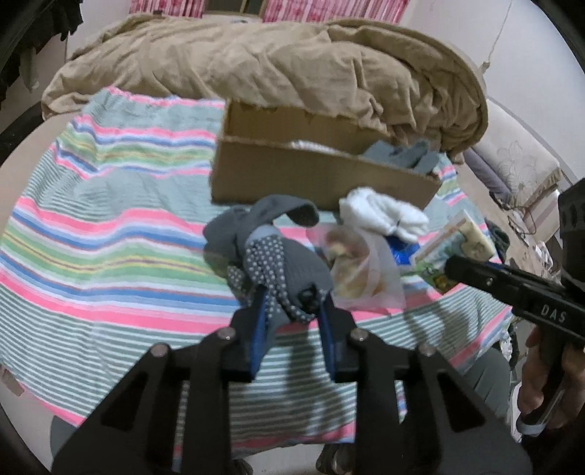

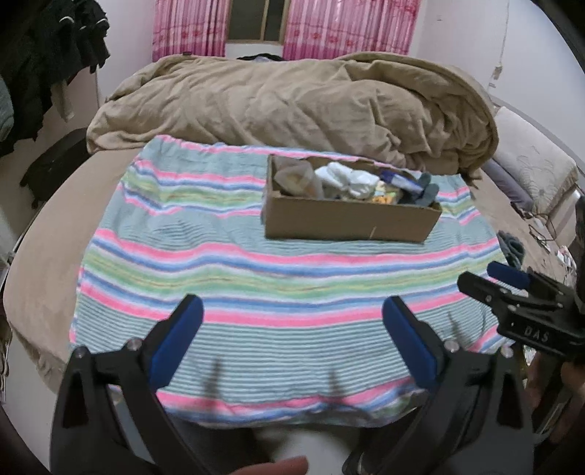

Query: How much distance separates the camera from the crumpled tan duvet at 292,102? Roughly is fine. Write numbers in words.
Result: four hundred forty-nine millimetres
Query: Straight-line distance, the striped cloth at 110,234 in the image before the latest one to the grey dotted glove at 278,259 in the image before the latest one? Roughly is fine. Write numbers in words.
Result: one hundred fifty-eight millimetres
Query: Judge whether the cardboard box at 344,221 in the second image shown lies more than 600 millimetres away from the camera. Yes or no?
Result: no
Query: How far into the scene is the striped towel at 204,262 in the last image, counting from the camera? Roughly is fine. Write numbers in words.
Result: two hundred forty millimetres
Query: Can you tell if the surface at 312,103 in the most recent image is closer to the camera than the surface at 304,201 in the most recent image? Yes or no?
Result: no
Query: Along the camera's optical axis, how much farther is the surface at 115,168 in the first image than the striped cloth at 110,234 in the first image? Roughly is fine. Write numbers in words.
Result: fifty-three millimetres
